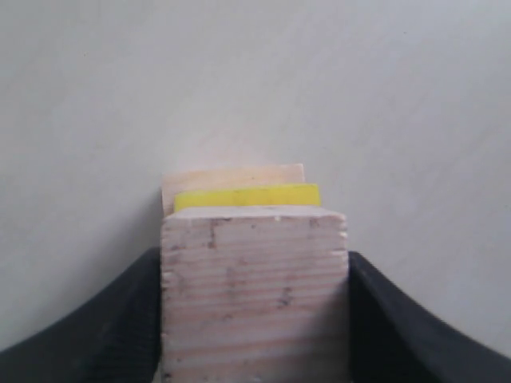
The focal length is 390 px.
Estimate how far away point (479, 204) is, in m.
0.325
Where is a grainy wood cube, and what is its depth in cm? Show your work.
Position in the image: (254, 278)
Opposite edges: (163, 294), (346, 294)
Span in the image = 346 − 163 = 183 px
Real span ≈ 4.7 cm
Distance from the camera = focal length × real span / span in the image = 390 × 4.7 / 183 = 10.0 cm
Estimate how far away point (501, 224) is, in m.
0.327
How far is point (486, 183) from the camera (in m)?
0.326
